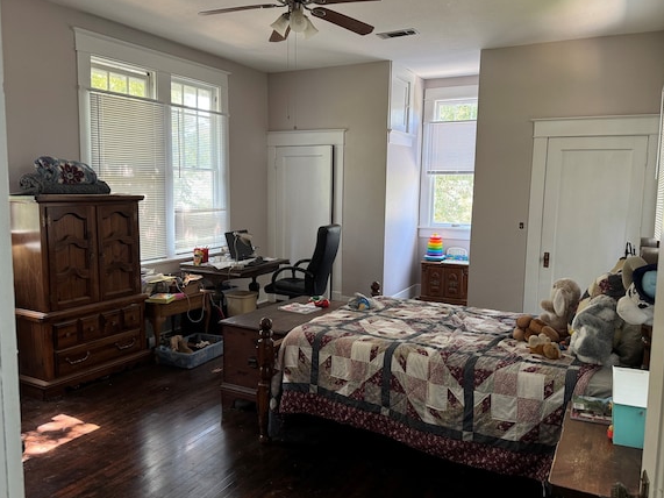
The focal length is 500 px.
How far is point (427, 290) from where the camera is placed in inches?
258

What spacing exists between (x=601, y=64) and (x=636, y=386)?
3932mm

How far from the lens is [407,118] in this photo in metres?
6.31

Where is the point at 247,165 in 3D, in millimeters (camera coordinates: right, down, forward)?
(-1051, -1032, 6245)

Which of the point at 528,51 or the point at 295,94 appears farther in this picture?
the point at 295,94

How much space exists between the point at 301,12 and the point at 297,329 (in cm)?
192

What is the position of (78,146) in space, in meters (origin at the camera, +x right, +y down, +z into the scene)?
(-2.13, -0.87, 4.28)

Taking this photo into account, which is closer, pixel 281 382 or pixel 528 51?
pixel 281 382

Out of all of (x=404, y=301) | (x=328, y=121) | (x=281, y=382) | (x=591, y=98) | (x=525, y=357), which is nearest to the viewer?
(x=525, y=357)

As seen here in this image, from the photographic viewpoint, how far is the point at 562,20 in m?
4.10

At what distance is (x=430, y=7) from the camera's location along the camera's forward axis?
3948mm

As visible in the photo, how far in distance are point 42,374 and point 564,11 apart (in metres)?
4.80

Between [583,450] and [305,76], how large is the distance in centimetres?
554

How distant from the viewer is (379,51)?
5313 mm

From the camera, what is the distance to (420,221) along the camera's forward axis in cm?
701

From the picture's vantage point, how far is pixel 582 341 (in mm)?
2304

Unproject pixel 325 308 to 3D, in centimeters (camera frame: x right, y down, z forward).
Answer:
(-5, 43, 364)

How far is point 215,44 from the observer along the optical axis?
5.21 metres

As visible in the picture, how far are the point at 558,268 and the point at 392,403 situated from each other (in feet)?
9.83

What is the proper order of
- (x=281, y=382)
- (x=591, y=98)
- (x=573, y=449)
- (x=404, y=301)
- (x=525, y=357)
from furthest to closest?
1. (x=591, y=98)
2. (x=404, y=301)
3. (x=281, y=382)
4. (x=525, y=357)
5. (x=573, y=449)

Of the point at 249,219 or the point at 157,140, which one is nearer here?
the point at 157,140

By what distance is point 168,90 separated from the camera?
5.07 m

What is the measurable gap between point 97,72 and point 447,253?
461 cm
